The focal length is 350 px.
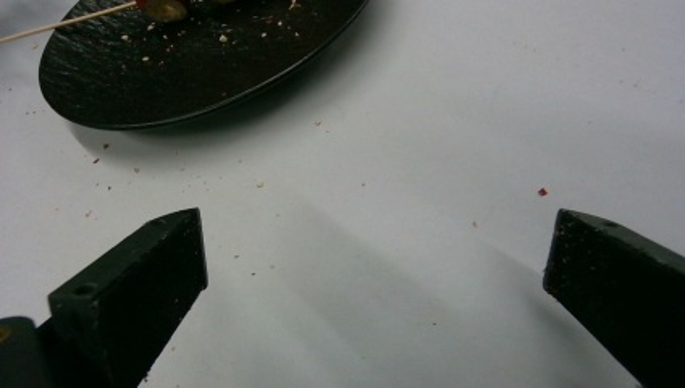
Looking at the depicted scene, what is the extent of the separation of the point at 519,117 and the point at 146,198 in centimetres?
16.6

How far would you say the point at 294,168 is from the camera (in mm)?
152

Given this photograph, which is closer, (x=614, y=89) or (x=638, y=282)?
(x=638, y=282)

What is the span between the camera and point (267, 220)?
0.461 feet

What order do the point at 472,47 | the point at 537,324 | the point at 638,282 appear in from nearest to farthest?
the point at 638,282, the point at 537,324, the point at 472,47

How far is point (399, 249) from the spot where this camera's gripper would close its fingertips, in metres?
0.02

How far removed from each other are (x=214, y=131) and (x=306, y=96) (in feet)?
0.16

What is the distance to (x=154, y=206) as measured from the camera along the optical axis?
0.517 feet

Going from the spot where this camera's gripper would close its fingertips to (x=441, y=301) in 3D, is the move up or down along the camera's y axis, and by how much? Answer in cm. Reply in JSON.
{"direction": "down", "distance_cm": 2.7}

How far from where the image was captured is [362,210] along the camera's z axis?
5.27 inches

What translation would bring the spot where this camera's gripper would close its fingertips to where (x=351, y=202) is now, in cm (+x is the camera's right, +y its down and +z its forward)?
(-0.5, -0.3, 2.5)

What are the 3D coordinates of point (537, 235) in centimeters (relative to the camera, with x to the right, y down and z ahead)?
(6.4, 1.4, 11.5)

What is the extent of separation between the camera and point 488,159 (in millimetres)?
134

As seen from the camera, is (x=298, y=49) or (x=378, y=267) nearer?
(x=378, y=267)

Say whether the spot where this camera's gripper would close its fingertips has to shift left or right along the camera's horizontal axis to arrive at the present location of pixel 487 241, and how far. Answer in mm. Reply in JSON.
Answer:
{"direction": "right", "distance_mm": 40}

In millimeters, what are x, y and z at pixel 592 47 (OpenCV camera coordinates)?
(109, -64, 152)

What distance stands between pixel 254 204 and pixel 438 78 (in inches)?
3.97

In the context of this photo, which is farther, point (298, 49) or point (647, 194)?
point (298, 49)

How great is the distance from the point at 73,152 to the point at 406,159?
7.07 inches

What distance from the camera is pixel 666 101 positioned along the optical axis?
13.1 centimetres

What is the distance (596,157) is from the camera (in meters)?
0.12

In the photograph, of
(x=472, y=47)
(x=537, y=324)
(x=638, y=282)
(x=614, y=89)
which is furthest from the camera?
(x=472, y=47)

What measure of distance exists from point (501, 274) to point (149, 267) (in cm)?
9.9

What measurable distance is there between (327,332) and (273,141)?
89mm

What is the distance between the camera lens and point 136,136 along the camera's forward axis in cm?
18.6

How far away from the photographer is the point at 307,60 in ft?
0.50

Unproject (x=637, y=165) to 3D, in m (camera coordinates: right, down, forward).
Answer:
(0.102, -0.010, 0.120)
